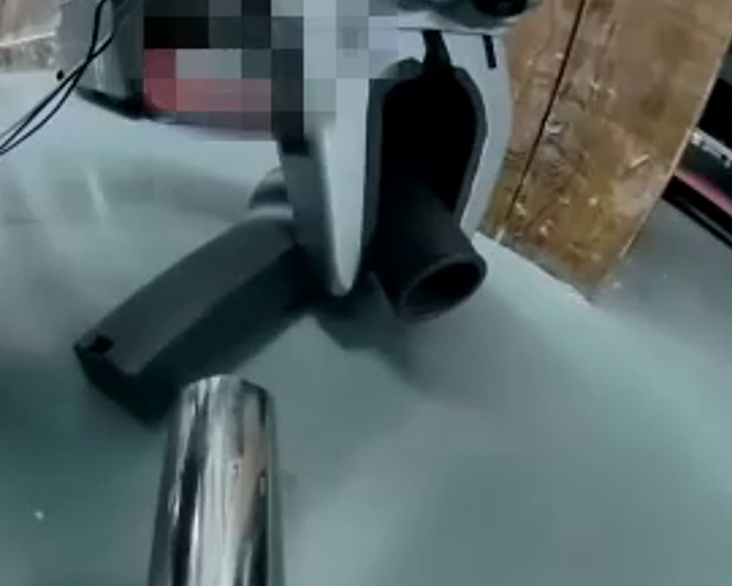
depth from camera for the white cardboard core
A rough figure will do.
I'd need a view that shows the white cardboard core, and this one doesn't.
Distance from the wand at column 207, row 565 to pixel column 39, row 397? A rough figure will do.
4 inches
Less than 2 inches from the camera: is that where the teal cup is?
I can't spot any teal cup.
